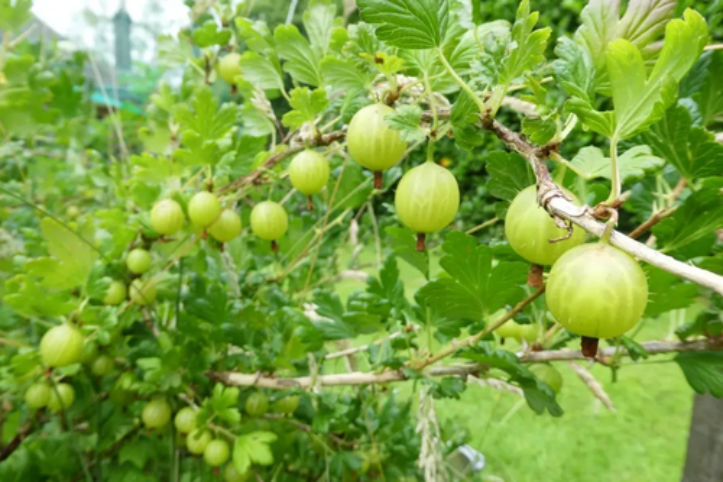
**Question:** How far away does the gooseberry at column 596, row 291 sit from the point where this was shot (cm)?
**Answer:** 12.6 centimeters.

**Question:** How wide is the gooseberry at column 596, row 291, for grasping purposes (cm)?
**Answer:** 2.0 centimeters.

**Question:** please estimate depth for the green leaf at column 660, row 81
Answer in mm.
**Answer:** 125 millimeters.

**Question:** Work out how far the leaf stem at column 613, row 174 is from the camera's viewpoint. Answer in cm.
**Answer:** 12.7 centimeters.

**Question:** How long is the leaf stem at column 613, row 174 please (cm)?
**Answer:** 1.4 centimeters.

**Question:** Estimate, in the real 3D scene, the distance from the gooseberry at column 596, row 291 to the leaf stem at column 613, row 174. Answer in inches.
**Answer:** 1.0 inches.

